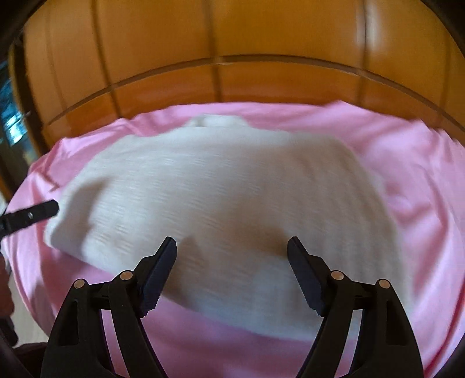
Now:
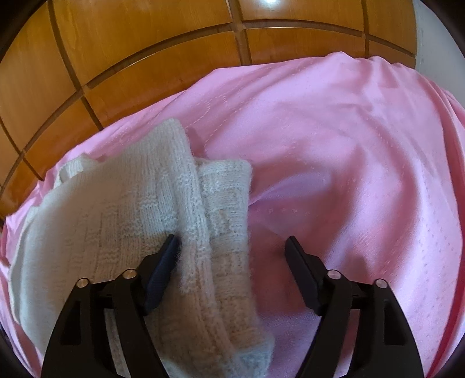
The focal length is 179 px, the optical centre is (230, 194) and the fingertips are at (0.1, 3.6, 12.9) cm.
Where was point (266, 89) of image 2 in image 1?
[379, 135]
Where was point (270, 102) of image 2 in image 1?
[381, 146]
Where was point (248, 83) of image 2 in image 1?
[365, 123]
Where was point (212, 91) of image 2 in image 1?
[342, 119]
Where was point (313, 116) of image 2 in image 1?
[402, 166]
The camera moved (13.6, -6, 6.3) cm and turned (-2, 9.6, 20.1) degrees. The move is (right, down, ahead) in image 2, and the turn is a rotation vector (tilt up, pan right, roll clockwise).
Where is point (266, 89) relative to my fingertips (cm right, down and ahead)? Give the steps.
In image 1: (379, 135)
Lens distortion: too large to triangulate
Depth ≈ 21.5 cm
Right of the camera ≈ 4.9 cm
Down from the camera ≈ -14.5 cm
From the fingertips = (right, down, depth) − fingertips = (4.9, -14.5, 21.5) − (0.1, 3.6, 12.9) = (4.8, -18.1, 8.6) cm
Between the fingers? no
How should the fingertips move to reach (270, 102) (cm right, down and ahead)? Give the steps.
In image 1: (381, 146)
Lens distortion: too large to triangulate
Depth ≈ 20.4 cm
Right of the camera ≈ 5.1 cm
Down from the camera ≈ -11.7 cm
From the fingertips = (right, down, depth) − fingertips = (5.1, -11.7, 20.4) − (0.1, 3.6, 12.9) = (5.0, -15.3, 7.5) cm
Between the fingers? no
